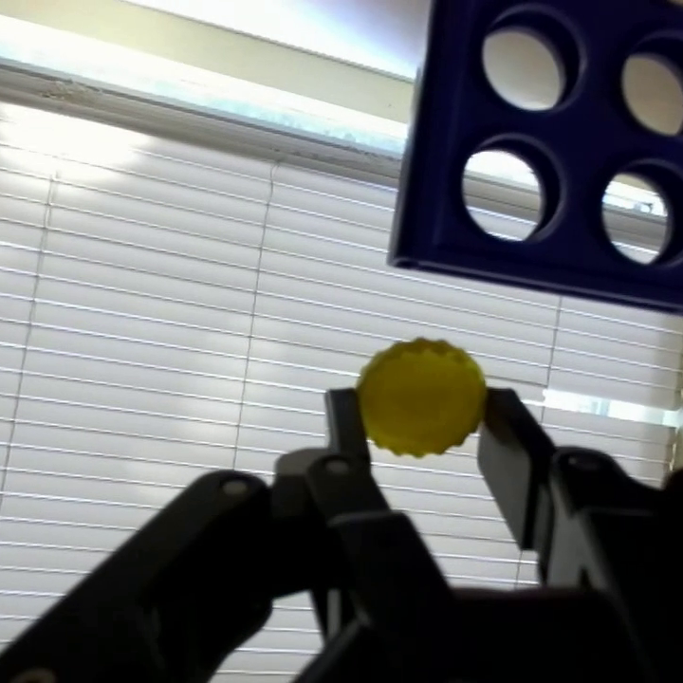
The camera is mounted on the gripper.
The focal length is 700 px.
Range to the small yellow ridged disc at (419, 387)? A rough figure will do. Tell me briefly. 15 cm, roughly.
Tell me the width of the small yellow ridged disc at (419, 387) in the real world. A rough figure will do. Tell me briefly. Best guess: 3 cm.
